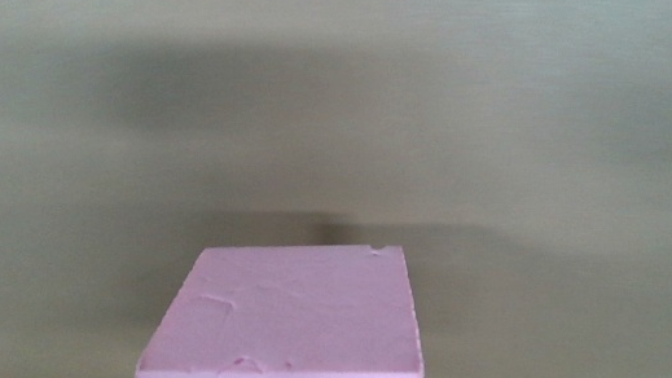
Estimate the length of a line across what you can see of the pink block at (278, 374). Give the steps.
True span ≈ 6.2 cm
Edges: (136, 374), (424, 374)
Span in pixels = 424 − 136 = 288 px
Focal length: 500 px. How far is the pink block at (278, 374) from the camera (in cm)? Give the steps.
Distance = focal length × true span / span in pixels = 500 × 6.2 / 288 = 10.8 cm
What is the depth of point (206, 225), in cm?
21.1
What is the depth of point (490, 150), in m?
0.189
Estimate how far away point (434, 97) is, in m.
0.185
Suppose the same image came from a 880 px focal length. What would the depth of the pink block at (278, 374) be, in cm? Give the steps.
Distance = focal length × true span / span in pixels = 880 × 6.2 / 288 = 18.9 cm
